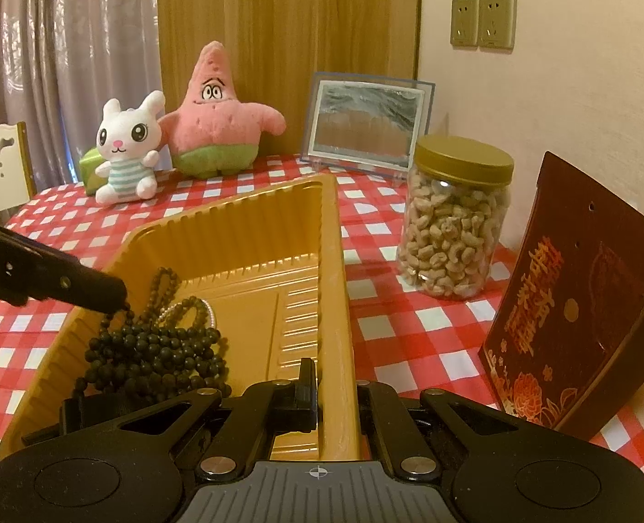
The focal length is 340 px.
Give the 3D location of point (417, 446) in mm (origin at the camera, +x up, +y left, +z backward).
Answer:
(-37, -19, -59)

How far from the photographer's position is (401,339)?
0.270m

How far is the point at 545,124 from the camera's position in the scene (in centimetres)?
30.1

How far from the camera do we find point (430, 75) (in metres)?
0.555

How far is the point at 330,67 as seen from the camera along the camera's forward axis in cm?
58.2

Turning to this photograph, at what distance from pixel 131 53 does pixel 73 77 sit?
0.317 metres

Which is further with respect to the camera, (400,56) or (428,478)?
(400,56)

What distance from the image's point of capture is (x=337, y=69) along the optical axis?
58.6cm

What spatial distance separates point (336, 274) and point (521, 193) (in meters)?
0.336

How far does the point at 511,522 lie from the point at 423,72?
0.707 metres

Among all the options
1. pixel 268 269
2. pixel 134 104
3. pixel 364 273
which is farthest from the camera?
pixel 134 104

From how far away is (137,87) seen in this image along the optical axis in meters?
1.214

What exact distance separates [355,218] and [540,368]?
0.315 meters

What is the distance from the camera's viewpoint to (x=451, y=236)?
28.0cm

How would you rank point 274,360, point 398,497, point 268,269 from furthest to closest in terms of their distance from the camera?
point 268,269
point 274,360
point 398,497

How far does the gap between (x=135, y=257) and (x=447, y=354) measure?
27.5cm

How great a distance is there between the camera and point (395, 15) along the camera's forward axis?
0.531 metres

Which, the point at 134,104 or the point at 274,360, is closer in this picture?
the point at 274,360

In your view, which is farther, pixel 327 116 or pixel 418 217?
pixel 327 116

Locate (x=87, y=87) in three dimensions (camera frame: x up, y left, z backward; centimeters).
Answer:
(82.7, 106.4, -114.5)

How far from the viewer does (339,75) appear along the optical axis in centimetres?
53.9

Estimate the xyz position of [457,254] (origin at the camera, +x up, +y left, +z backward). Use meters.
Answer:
(0.008, -0.121, -0.289)

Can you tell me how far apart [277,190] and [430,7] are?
539 millimetres
